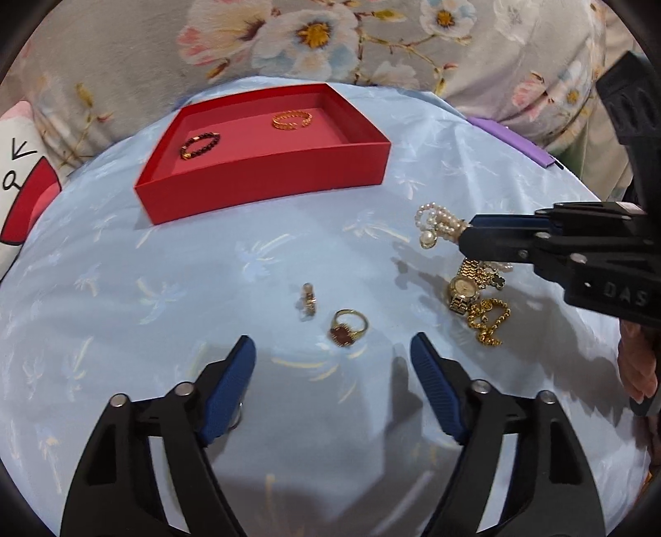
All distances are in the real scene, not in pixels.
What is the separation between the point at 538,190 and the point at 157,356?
1.688ft

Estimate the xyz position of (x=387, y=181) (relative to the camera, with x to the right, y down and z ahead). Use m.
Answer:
(0.061, -0.093, 0.257)

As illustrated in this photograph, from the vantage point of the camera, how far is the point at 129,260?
0.171 meters

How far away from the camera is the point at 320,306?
152 mm

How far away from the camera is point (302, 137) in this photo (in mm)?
305

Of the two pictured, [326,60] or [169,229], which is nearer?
[169,229]

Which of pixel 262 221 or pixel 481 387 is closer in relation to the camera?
pixel 481 387

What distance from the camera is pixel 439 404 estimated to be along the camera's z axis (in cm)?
7.7

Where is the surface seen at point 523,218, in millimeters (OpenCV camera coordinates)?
(107, -28, 110)

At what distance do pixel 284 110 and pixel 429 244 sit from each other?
354 mm

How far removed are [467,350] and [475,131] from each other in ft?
1.771

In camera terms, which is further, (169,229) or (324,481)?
(169,229)

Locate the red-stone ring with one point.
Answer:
(347, 329)

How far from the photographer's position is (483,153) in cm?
36.3

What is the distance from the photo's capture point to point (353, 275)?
0.555ft

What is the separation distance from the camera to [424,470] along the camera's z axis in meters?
0.087

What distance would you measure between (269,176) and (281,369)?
15.9cm

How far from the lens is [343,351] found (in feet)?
0.436
